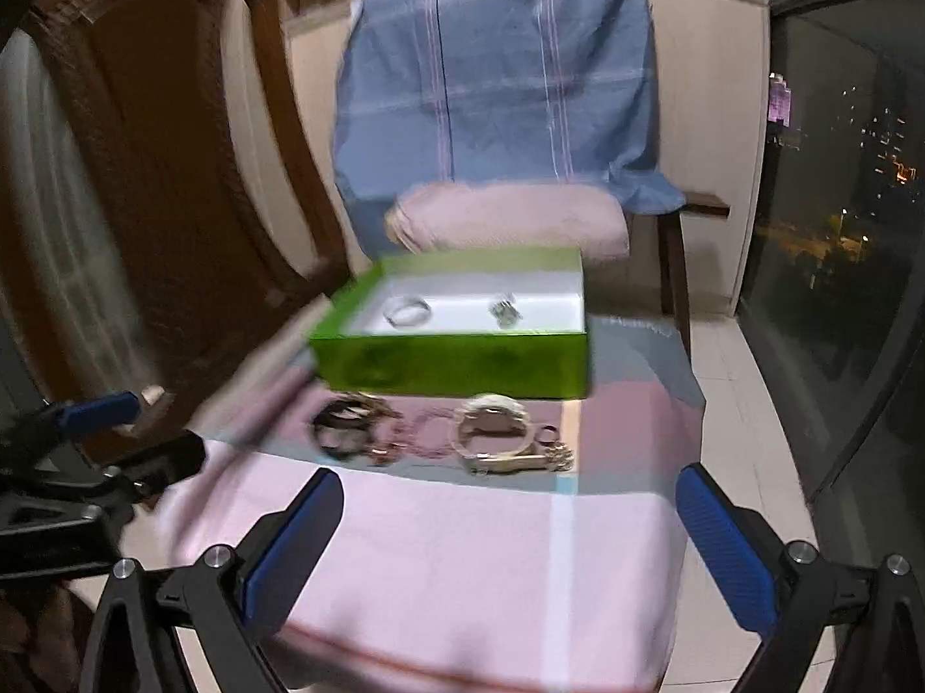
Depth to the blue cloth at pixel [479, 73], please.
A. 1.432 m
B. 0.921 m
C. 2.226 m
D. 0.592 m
B.

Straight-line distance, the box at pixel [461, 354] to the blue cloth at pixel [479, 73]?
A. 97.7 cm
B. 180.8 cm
A.

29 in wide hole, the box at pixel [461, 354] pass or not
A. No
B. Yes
B.

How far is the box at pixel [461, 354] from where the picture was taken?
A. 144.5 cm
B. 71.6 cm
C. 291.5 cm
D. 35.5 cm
D.

